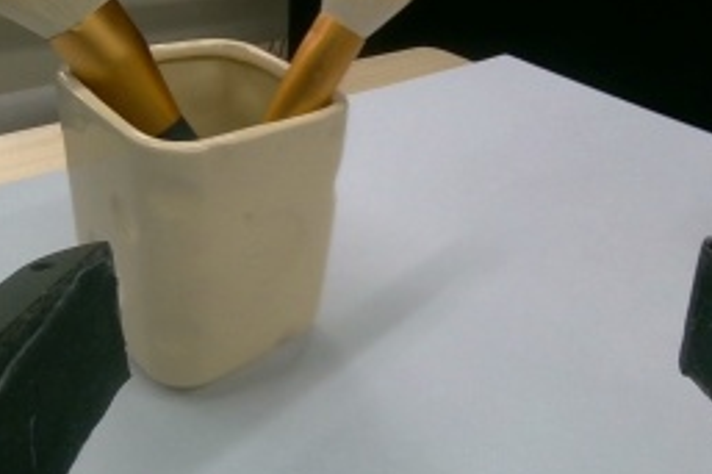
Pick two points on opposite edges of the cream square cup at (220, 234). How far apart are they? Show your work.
Actual size ≈ 13.1 cm
Edges: (194, 43), (238, 367)
Size in pixels = sqrt((238 - 194)^2 + (367 - 43)^2) = 327 px
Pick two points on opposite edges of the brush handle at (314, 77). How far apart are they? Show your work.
Actual size ≈ 1.7 cm
Edges: (291, 63), (334, 89)
Size in pixels = sqrt((334 - 291)^2 + (89 - 63)^2) = 50 px
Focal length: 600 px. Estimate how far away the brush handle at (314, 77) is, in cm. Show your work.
Depth = focal length * actual size / size in pixels = 600 * 1.7 / 50 = 20.4 cm
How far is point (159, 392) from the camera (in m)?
0.231
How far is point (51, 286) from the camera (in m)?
0.076
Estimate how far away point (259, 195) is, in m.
0.195
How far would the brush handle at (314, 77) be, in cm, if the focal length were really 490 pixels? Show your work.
Depth = focal length * actual size / size in pixels = 490 * 1.7 / 50 = 16.7 cm
